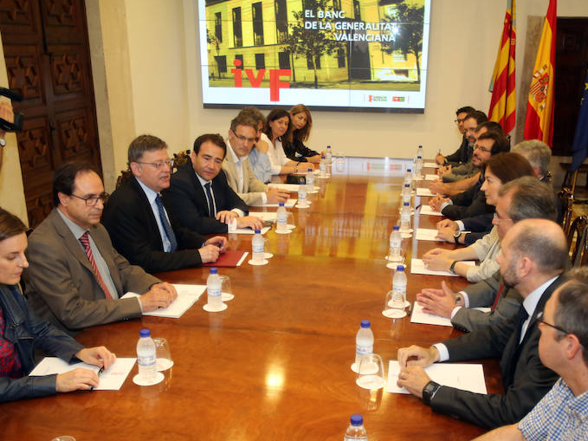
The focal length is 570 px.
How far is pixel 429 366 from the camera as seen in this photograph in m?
2.17

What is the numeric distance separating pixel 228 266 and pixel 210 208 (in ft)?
3.52

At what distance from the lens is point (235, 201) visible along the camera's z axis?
14.6ft

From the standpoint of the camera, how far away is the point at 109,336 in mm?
2425

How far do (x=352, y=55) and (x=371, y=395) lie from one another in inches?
268

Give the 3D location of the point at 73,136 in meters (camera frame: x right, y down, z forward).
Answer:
(-2.29, -0.87, 6.00)

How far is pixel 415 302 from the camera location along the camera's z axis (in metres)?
2.72

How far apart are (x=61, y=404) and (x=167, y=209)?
6.18ft

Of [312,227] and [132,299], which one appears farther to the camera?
[312,227]

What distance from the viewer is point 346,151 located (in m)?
8.58

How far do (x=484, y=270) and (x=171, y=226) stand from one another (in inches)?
76.0

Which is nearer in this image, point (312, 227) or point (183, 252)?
point (183, 252)

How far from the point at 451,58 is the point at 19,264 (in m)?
7.07

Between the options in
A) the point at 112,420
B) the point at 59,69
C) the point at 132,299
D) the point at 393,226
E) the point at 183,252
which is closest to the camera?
the point at 112,420

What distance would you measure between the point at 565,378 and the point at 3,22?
4.95 metres

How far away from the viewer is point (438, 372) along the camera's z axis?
2125mm

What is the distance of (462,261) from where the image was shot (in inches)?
129

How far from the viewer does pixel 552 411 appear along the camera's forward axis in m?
1.60

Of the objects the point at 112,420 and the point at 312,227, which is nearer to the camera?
the point at 112,420

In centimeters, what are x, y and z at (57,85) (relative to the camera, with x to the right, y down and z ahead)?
(-232, -133, 569)

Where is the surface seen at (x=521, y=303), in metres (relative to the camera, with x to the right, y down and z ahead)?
(0.91, 0.33, 2.22)

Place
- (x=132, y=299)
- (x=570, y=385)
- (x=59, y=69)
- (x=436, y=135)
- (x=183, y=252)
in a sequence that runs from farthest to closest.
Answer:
1. (x=436, y=135)
2. (x=59, y=69)
3. (x=183, y=252)
4. (x=132, y=299)
5. (x=570, y=385)

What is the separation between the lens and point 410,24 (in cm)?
784
